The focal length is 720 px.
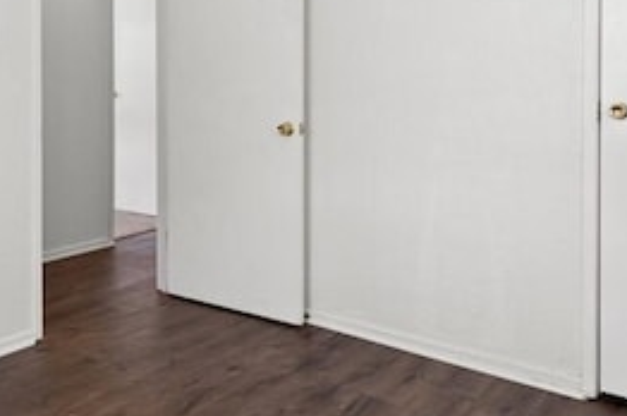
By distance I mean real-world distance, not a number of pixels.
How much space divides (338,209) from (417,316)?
1.93 ft

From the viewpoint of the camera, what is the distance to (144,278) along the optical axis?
4293 mm

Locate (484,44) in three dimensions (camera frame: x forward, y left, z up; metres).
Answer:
(2.98, -0.69, 0.68)

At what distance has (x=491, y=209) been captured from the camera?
10.1 ft

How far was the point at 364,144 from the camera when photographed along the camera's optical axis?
3.35 metres

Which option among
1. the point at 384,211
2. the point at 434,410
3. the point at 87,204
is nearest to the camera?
the point at 434,410

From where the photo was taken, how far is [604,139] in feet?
9.18

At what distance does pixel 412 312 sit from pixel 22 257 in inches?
68.2

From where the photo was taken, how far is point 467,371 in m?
3.17

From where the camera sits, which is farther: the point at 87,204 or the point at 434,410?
the point at 87,204

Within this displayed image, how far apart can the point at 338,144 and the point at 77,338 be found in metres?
1.50

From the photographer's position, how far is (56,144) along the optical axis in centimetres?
455

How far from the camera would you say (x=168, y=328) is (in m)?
3.47

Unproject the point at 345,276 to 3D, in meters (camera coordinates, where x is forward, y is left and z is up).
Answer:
(3.51, -0.13, -0.30)

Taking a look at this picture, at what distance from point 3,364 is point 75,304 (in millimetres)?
797

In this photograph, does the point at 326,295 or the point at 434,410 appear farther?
the point at 326,295

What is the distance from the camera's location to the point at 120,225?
18.6 feet

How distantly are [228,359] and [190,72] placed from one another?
58.4 inches

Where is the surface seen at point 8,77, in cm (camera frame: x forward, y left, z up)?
(290, 131, 56)

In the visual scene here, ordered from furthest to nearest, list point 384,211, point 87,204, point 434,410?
point 87,204
point 384,211
point 434,410

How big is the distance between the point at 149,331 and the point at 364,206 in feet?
3.82

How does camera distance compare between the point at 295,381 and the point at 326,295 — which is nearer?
the point at 295,381

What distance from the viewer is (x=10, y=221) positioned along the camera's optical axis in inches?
118
